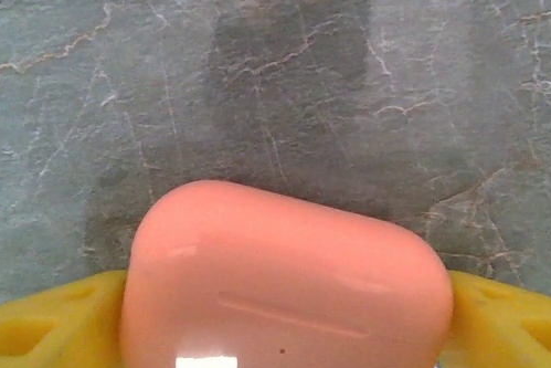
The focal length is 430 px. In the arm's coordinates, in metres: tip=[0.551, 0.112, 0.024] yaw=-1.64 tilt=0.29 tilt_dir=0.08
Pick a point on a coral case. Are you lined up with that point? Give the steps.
Coral case: at (286, 293)
Spot straight below the gripper: (286, 291)
Offset right in the picture ≈ 0.000 m
Offset up in the picture ≈ 0.011 m
Picture right, in the arm's axes = (cos(yaw), sin(yaw)) = (cos(-1.64), sin(-1.64)) = (-0.069, -0.998)
Picture up, in the arm's axes = (-sin(yaw), cos(yaw)) = (0.998, -0.069)
Move = offset right * picture right + offset up * picture up = 0.000 * (-0.069, -0.998) + 0.011 * (0.998, -0.069) = (0.011, -0.001) m
New position = tip + move = (0.551, 0.112) + (0.011, -0.001) = (0.562, 0.111) m
Distance to move = sqrt(0.011^2 + (-0.001)^2) = 0.011 m
Lined up (within 0.02 m)? 0.011 < 0.02, so yes
